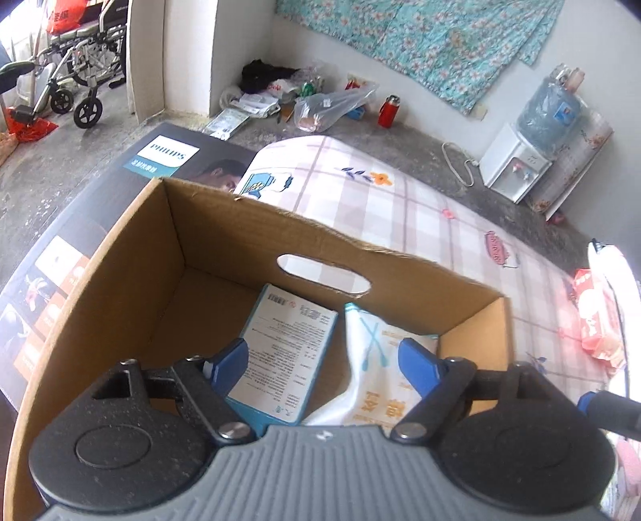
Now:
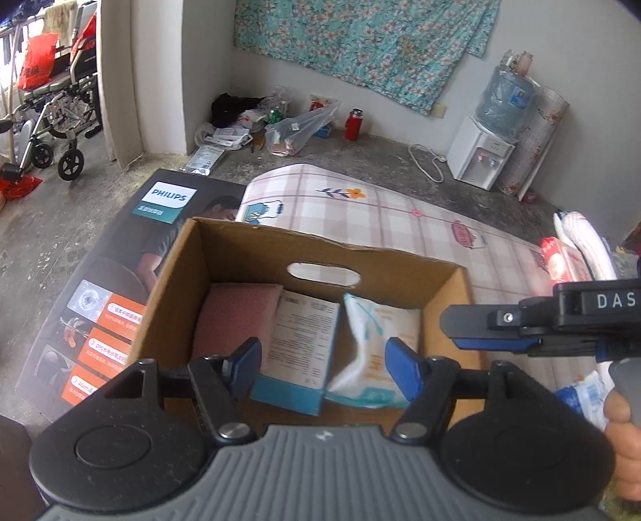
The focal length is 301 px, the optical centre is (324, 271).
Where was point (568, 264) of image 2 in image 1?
[601, 303]
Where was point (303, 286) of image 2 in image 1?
[295, 285]
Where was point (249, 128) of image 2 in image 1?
[278, 97]
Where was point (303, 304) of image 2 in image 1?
[291, 307]
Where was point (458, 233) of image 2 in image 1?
[491, 246]
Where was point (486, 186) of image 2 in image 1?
[515, 199]
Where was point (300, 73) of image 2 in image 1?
[341, 49]
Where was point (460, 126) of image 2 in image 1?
[499, 132]
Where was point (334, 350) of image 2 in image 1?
[320, 374]
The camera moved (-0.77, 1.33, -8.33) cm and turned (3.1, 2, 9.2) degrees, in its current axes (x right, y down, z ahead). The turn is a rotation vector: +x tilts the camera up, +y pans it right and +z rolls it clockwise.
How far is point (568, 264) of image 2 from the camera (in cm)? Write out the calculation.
Same point in image 1: (601, 303)
Lens distortion: too large to triangulate
Estimated depth ≈ 47.1 cm
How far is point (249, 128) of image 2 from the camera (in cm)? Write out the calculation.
Same point in image 1: (278, 97)
Lens distortion: too large to triangulate
Estimated depth ≈ 141.9 cm
